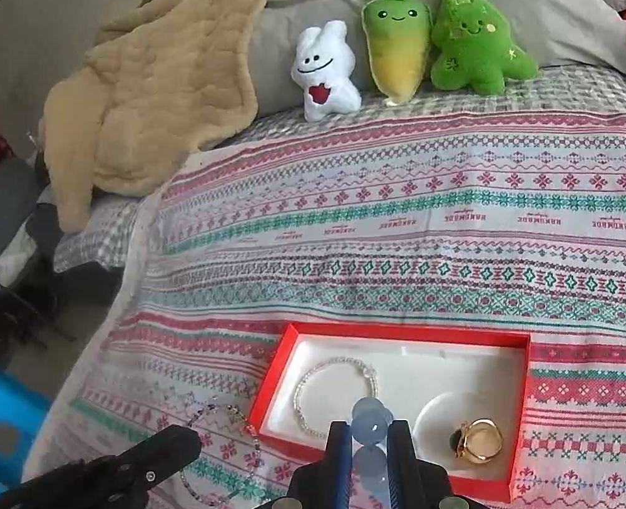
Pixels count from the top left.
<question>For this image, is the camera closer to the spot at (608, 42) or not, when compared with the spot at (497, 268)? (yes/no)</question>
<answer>No.</answer>
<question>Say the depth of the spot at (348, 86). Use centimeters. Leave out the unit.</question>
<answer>65.6</answer>
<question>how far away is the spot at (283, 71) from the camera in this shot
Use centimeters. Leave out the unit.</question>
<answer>75.3</answer>
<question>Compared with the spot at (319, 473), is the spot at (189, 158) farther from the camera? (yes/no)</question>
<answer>Yes.</answer>
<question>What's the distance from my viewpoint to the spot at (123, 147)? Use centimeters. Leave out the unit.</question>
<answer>97.7</answer>
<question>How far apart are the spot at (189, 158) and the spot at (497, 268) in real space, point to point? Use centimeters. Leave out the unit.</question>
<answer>62.9</answer>
